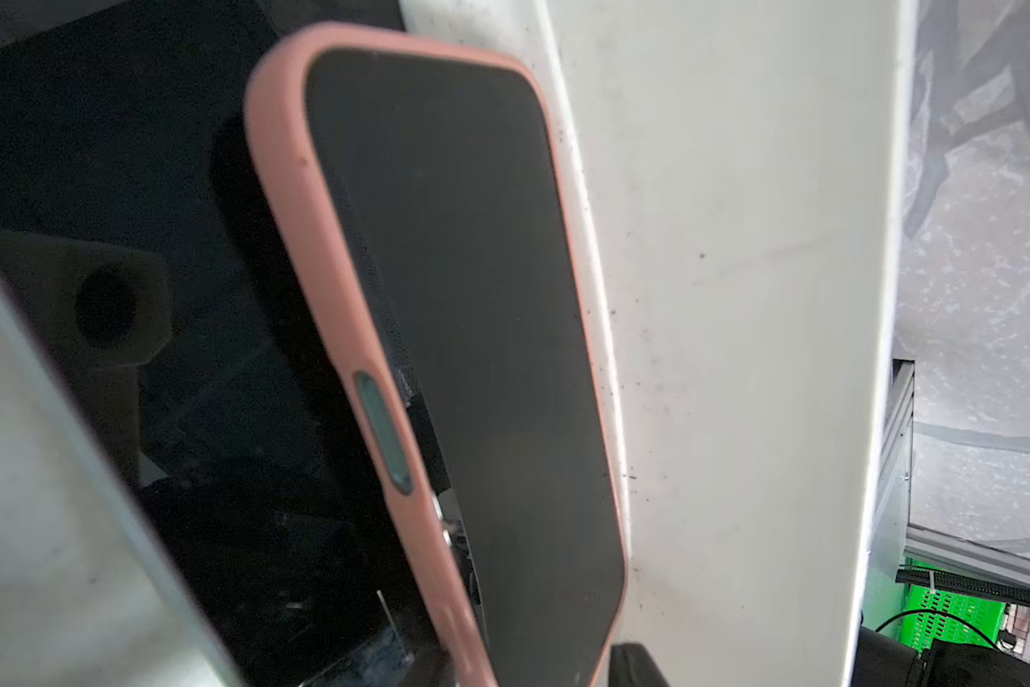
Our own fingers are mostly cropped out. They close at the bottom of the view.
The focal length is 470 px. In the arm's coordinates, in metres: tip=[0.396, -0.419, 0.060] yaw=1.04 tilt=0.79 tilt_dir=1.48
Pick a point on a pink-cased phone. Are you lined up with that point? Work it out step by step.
Pink-cased phone: at (290, 171)
Where the gripper would land if it went straight down: (513, 654)
Error right in the picture: about -0.037 m
Error up in the picture: about 0.084 m
Picture right, in the arm's axes = (cos(yaw), sin(yaw)) = (cos(1.04), sin(1.04)) = (0.506, 0.862)
Picture up, in the arm's axes = (-sin(yaw), cos(yaw)) = (-0.862, 0.506)
Move = error right * picture right + error up * picture up = -0.037 * (0.506, 0.862) + 0.084 * (-0.862, 0.506) = (-0.091, 0.011) m
New position = tip + move = (0.396, -0.419) + (-0.091, 0.011) = (0.305, -0.408) m
Distance to move = sqrt((-0.091)^2 + 0.011^2) = 0.092 m
Lined up (within 0.02 m)? 0.092 >= 0.02, so no
